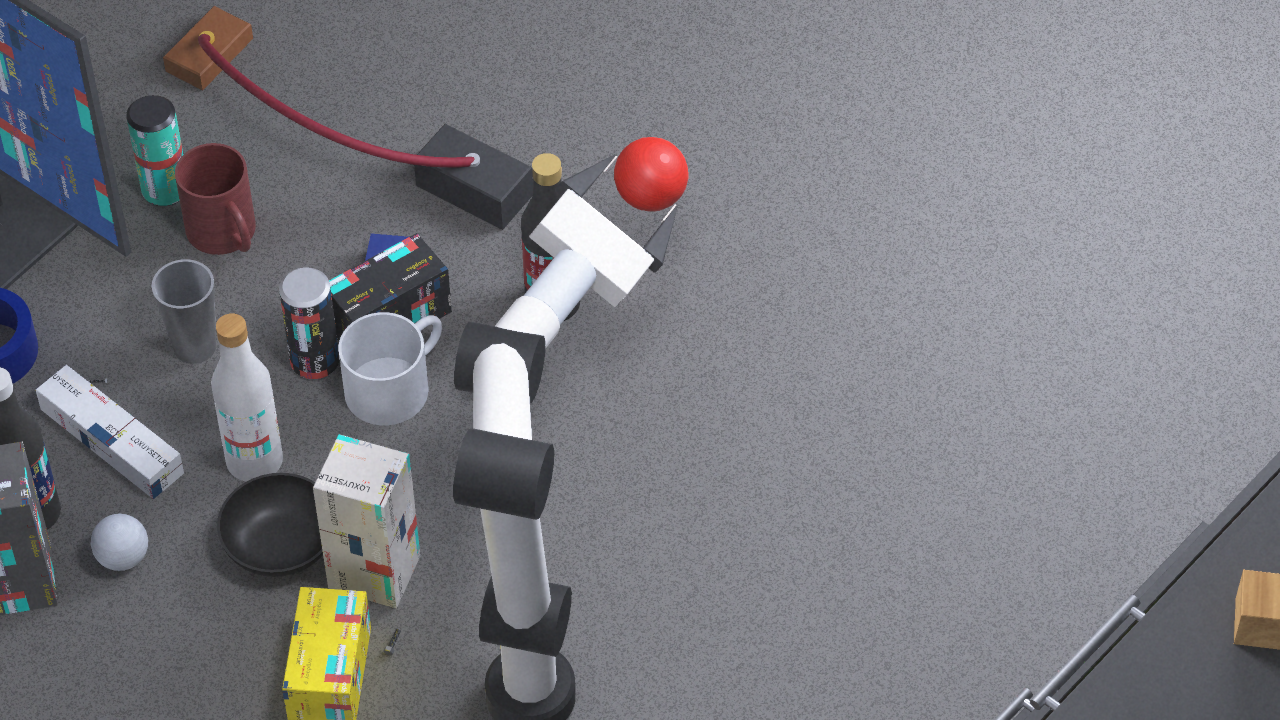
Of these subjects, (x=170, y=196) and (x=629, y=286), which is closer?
(x=629, y=286)

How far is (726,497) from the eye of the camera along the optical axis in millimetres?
3375

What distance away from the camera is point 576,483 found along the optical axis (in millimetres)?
3387

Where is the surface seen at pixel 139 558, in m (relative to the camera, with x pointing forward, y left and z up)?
(3.301, 0.509, -0.202)

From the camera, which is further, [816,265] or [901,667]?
[816,265]

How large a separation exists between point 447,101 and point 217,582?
0.684m

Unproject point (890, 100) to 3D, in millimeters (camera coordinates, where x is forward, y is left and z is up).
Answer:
(3700, -286, 296)

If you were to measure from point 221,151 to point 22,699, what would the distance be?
66.5cm

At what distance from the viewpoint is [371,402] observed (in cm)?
340.2

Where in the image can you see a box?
(367,519)

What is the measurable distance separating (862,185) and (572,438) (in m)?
0.470

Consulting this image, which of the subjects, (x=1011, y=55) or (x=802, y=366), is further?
(x=1011, y=55)

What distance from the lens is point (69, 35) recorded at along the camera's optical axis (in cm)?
313.2

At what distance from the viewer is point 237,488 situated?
10.953 feet

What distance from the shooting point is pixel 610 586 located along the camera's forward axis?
3.310m

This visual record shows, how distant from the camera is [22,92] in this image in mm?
3287

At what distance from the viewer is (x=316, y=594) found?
322.4 centimetres

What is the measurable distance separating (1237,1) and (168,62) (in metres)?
1.242
